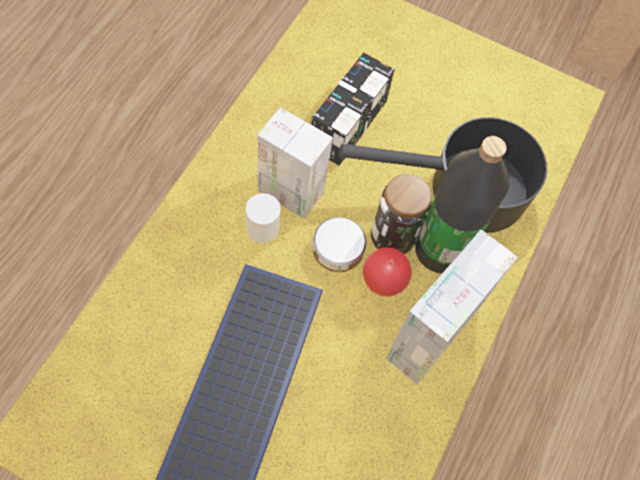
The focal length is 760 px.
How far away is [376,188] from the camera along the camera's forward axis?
4.208 feet

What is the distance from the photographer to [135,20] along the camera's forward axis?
7.962 ft

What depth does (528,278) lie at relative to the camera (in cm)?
213.1

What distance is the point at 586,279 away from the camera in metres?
2.14

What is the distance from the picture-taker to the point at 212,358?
1.12 metres

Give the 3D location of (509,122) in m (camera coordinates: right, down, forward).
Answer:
(0.312, -0.193, 1.245)

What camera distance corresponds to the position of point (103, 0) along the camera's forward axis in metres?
2.45

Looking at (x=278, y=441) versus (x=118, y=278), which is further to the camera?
(x=118, y=278)

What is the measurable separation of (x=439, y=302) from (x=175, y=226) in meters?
0.47

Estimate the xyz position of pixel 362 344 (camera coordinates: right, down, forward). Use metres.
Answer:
(0.065, 0.160, 1.161)

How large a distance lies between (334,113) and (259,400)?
0.47m

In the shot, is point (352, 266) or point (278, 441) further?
point (352, 266)

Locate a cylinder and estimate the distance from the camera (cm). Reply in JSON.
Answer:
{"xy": [263, 218], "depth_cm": 116.5}

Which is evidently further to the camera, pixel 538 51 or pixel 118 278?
pixel 538 51

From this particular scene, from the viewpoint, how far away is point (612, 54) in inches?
93.42

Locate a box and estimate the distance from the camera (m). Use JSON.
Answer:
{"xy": [293, 162], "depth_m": 1.116}

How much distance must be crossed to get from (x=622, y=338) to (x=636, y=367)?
3.33 inches

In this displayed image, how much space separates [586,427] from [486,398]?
26.6 cm

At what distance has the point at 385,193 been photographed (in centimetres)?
111.1
